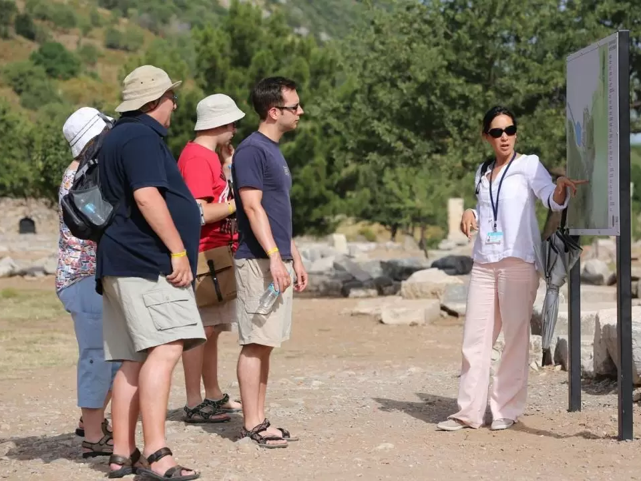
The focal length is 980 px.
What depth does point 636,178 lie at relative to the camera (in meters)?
63.5

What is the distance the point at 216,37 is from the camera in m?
25.5

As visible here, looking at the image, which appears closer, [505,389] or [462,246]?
[505,389]

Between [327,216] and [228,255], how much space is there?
849 inches

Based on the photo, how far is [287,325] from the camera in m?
5.26

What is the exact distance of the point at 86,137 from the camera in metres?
5.16

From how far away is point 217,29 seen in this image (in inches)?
1042

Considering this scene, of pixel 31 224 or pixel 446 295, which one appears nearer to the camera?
pixel 446 295

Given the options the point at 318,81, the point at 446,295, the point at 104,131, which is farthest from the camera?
the point at 318,81

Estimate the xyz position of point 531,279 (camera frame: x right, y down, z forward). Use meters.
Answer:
(1.19, 0.22, 5.56)

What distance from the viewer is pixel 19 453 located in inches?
212

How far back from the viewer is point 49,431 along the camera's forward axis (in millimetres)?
6084

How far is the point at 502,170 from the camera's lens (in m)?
5.61

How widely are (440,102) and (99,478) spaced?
41.3 ft

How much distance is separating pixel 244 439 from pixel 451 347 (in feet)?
17.9

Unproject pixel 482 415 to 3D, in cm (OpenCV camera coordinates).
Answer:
(94, 102, 569)

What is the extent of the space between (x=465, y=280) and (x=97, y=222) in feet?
44.1

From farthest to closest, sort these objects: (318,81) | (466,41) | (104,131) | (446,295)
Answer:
(318,81), (466,41), (446,295), (104,131)

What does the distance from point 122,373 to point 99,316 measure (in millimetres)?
668

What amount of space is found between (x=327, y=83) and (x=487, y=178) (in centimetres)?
2109

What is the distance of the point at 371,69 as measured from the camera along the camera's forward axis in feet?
57.6

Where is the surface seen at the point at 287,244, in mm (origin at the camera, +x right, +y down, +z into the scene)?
(-177, 23, 5269)

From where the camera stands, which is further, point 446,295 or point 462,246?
point 462,246
